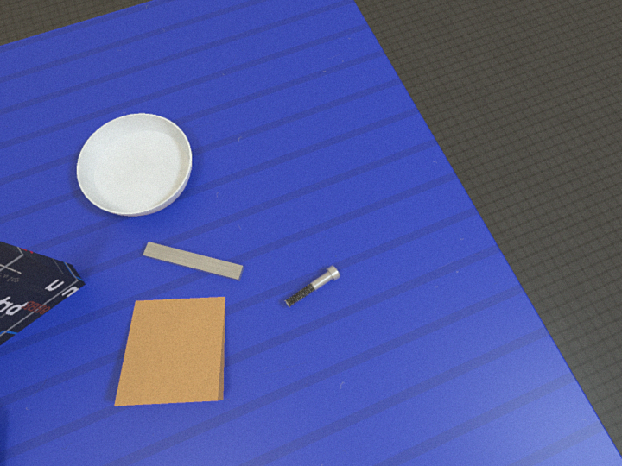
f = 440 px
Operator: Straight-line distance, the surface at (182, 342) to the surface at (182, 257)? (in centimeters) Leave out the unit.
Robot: 7.2
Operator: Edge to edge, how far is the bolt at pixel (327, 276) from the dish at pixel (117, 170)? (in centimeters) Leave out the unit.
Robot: 13.2
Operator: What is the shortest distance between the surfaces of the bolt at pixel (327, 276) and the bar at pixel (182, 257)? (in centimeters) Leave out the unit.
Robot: 4.3
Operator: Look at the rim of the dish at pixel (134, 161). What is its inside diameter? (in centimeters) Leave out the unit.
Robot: 9.8
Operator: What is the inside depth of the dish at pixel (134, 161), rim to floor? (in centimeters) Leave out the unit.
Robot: 1.8
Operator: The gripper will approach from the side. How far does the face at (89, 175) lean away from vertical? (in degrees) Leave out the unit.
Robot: 22
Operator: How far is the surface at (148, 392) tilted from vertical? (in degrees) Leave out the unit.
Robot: 74
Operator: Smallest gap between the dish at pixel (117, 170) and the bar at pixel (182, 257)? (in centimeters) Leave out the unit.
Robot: 2.4
